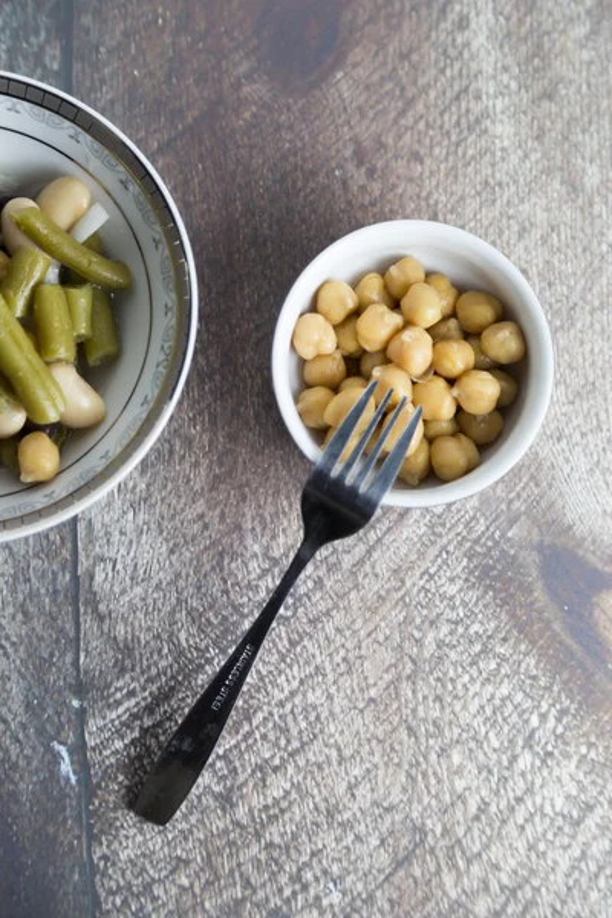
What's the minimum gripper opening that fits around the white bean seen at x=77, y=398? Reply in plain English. Best guess: 1.2 centimetres.
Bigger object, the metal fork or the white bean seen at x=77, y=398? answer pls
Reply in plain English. Probably the metal fork.
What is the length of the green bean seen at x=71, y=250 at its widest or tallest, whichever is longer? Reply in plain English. Around 3.8 centimetres long.
